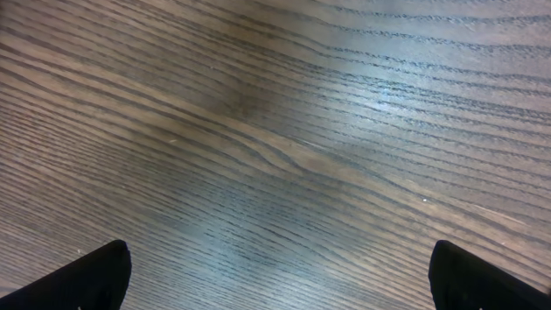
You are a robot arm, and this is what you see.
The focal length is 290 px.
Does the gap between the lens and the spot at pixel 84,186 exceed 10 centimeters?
Yes

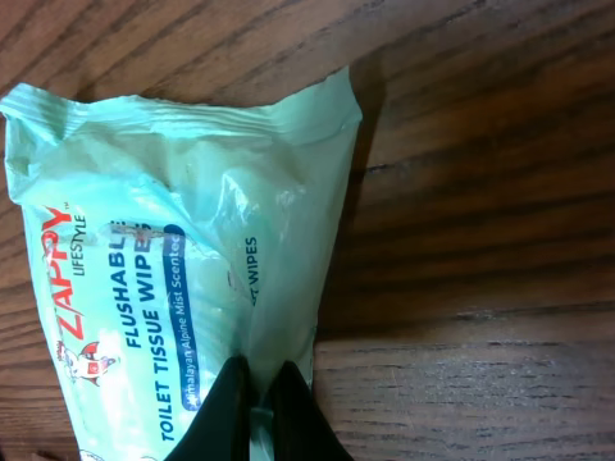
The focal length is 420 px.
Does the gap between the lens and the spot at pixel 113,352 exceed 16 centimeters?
No

